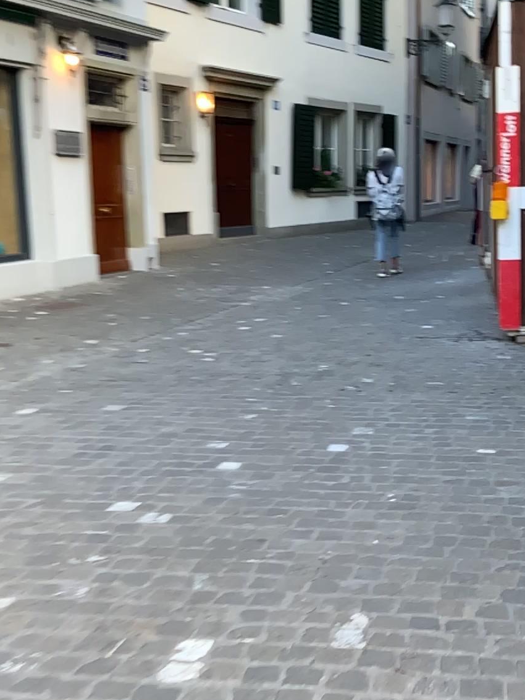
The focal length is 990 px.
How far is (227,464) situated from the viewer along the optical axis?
432 centimetres

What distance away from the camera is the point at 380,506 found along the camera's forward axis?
143 inches

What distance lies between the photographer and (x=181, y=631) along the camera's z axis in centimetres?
266

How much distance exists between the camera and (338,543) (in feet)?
10.7

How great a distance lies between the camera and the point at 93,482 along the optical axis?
4142 millimetres

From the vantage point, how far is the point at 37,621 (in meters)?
2.79

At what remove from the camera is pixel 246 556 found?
3202mm
